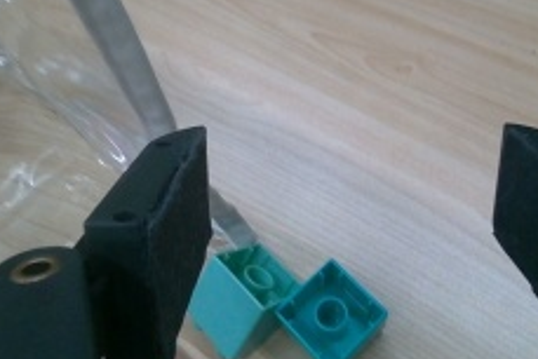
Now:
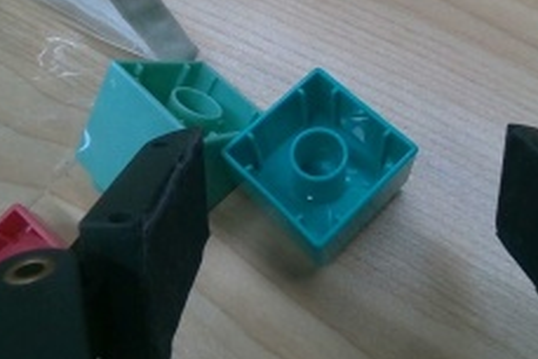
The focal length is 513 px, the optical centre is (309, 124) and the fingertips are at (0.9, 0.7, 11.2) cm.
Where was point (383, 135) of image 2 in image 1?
[368, 304]
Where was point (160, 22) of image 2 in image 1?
[237, 224]
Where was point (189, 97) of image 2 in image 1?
[255, 273]
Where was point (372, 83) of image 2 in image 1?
[366, 257]
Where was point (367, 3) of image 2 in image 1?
[364, 199]
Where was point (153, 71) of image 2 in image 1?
[234, 257]
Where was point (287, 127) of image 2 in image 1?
[312, 294]
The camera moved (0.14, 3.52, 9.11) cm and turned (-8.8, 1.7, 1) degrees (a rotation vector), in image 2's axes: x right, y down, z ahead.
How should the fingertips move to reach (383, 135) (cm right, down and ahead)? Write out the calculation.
Match in image 1: (368, 304)
Lens distortion: small
Without the rotation = (368, 304) rotated by (8.8, -1.7, -1) degrees = (353, 218)
Parallax in y = 218 - 135 = 83 px
Pixels from centre = 218 - 124 = 94 px
Depth = (focal length * move down - pixels from centre * move ahead) / parallax = (513 * 3.52 - 94 * 9.11) / 83 = (1805.76 - 856.34) / 83 = 949.42 / 83 = 11.4 cm
Right of the camera = (x - centre x) * depth / focal length = (383 - 309) * 11.4 / 513 = 1.6 cm
Down from the camera = (y - centre y) * depth / focal length = (135 - 124) * 11.4 / 513 = 0.2 cm
From the fingertips = (right, down, depth) - fingertips = (1.6, 0.2, 11.4) - (0.9, 0.7, 11.2) = (0.7, -0.5, 0.2) cm
Would the fingertips close on that exact spot? yes
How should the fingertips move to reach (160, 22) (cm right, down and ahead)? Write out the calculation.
Match in image 1: (237, 224)
Lens distortion: small
Without the rotation = (237, 224) rotated by (8.8, -1.7, -1) degrees = (224, 146)
Parallax in y = 146 - 22 = 124 px
Pixels from centre = 146 - 124 = 22 px
Depth = (focal length * move down - pixels from centre * move ahead) / parallax = (513 * 3.52 - 22 * 9.11) / 124 = (1805.76 - 200.42) / 124 = 1605.34 / 124 = 12.9 cm
Right of the camera = (x - centre x) * depth / focal length = (160 - 309) * 12.9 / 513 = -3.7 cm
Down from the camera = (y - centre y) * depth / focal length = (22 - 124) * 12.9 / 513 = -2.6 cm
From the fingertips = (right, down, depth) - fingertips = (-3.7, -2.6, 12.9) - (0.9, 0.7, 11.2) = (-4.6, -3.3, 1.7) cm
Would the fingertips close on that exact spot? no
